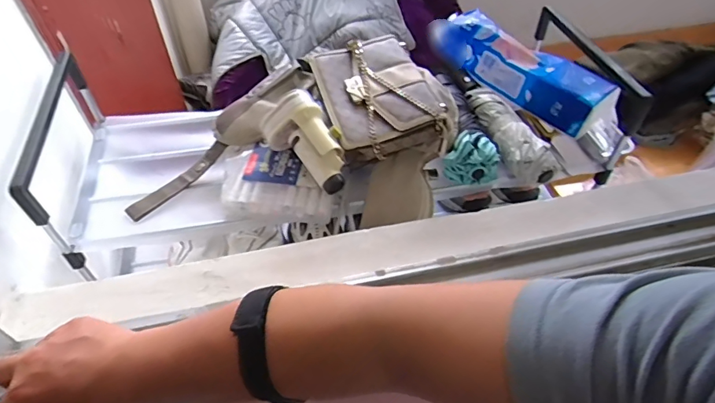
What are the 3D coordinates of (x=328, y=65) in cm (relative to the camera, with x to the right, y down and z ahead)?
(-4.6, -21.7, 73.3)

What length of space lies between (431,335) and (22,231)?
571 millimetres

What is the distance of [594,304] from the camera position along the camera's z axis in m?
0.248

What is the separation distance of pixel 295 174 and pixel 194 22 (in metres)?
1.336

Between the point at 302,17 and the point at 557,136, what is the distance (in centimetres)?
120.6

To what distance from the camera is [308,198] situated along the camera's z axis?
643mm

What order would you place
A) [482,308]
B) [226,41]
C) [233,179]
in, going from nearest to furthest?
[482,308], [233,179], [226,41]

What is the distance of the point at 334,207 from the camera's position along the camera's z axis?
0.678 meters

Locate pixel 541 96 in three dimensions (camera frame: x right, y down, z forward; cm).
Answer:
(30.3, -17.2, 76.0)

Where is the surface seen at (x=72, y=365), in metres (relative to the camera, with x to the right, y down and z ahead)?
(-0.218, 0.125, 0.351)

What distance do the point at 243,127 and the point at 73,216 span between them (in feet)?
0.889

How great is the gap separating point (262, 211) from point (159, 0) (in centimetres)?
142.0

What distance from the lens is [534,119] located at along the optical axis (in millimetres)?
775

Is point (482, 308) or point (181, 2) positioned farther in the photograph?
point (181, 2)

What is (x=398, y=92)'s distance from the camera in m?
0.678

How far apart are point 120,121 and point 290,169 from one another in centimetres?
33.5

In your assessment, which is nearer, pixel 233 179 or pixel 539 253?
pixel 539 253

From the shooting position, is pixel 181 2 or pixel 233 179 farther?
pixel 181 2

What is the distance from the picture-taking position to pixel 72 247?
2.024ft

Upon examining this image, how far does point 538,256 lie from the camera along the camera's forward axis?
1.737 ft

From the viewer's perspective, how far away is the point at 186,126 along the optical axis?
30.58 inches

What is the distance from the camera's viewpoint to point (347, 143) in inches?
25.39

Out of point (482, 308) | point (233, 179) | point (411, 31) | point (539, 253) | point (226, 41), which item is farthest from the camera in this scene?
point (411, 31)
